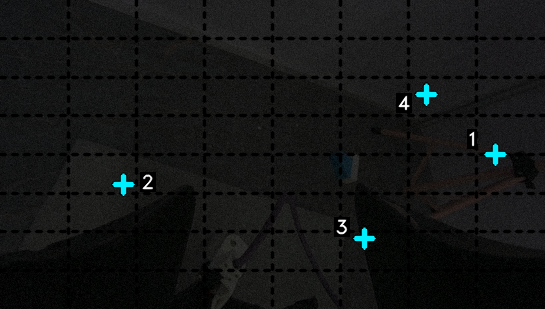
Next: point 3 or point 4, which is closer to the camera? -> point 3
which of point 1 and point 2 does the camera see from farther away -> point 1
